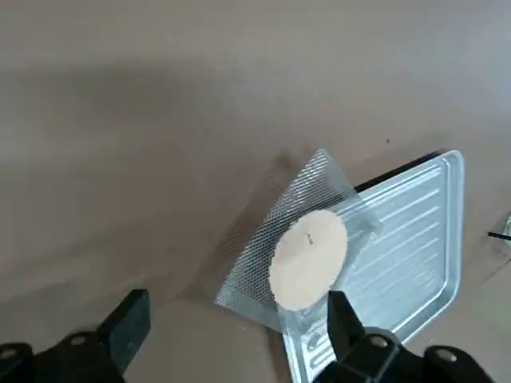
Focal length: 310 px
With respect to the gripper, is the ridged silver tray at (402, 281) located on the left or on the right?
Right, that's it.
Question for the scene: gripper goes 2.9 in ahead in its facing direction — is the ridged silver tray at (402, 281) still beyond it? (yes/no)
Yes
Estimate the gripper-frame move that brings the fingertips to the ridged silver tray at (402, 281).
Go 6.4 in to the right, 2.6 in down and 6.9 in forward.
